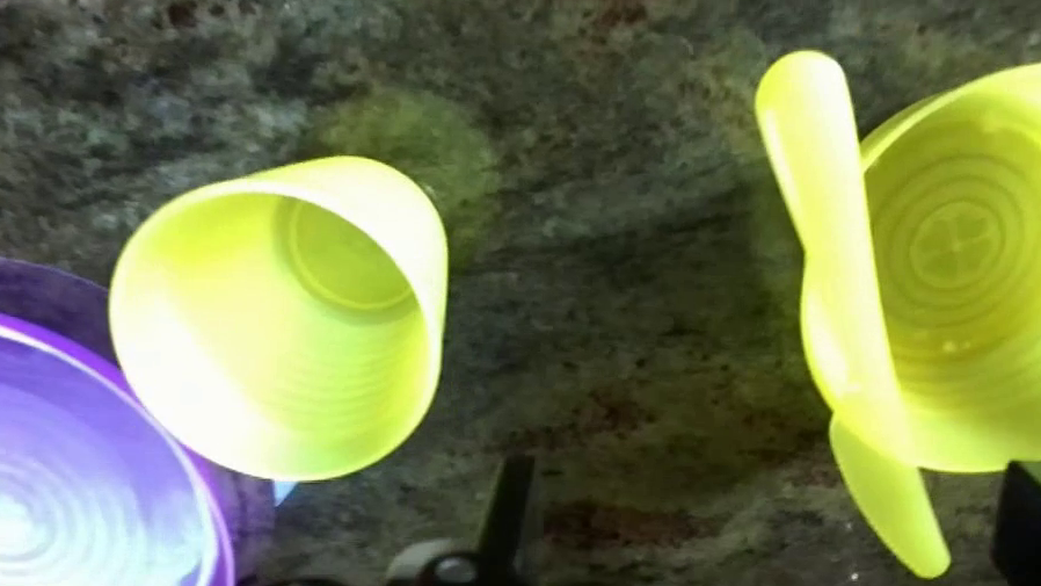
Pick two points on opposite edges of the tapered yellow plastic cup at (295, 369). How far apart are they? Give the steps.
True span ≈ 7.8 cm
Edge pixels: (256, 173), (317, 480)
Apparent span = √((317 − 256)² + (480 − 173)²) = 313 px
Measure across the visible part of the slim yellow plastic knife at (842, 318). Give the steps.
True span ≈ 2.2 cm
Edge pixels: (802, 328), (882, 310)
Apparent span = √((882 − 802)² + (328 − 310)²) = 82 px
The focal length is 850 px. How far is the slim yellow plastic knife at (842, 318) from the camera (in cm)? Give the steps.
Distance from the camera = focal length × true span / apparent span = 850 × 2.2 / 82 = 22.8 cm
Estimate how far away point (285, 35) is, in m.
0.251
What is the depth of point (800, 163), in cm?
21.5
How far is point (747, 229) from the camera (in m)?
0.281
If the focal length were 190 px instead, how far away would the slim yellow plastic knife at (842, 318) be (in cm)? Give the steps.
Distance from the camera = focal length × true span / apparent span = 190 × 2.2 / 82 = 5.1 cm
